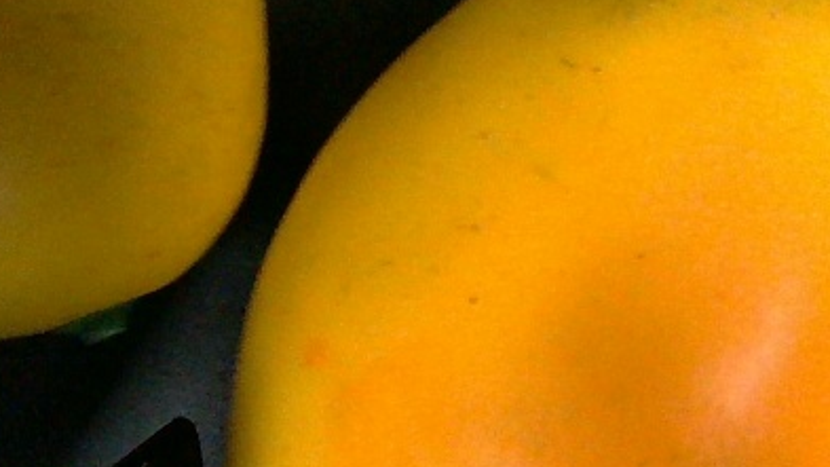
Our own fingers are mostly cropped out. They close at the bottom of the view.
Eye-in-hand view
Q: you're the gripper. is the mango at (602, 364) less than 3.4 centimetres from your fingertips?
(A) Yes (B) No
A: B
